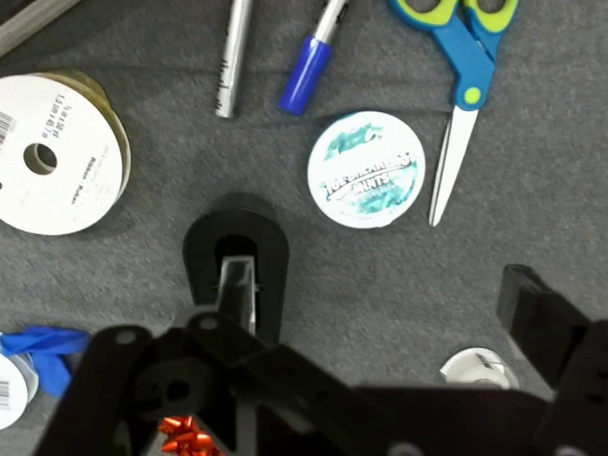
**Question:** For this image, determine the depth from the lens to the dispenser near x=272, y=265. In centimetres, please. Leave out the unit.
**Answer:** 28.0

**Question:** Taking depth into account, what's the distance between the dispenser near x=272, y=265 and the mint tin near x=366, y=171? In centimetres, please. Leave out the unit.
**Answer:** 8.9

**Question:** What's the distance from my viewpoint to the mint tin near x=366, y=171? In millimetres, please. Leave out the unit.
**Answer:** 307

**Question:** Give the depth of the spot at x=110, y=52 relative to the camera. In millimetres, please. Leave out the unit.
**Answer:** 288

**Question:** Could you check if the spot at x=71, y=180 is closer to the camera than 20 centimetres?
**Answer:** No

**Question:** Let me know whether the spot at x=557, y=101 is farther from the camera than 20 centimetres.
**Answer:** Yes

